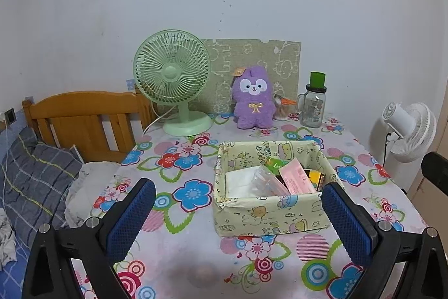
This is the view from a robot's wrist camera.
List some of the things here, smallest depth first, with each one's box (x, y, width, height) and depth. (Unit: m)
1. pink packet: [279, 158, 37, 36], 0.318 m
2. green electric fan: [133, 30, 79, 106], 0.476 m
3. glass jar mug: [296, 85, 30, 43], 0.642 m
4. purple plush toy: [232, 65, 44, 64], 0.647 m
5. wooden headboard: [22, 91, 132, 72], 0.724 m

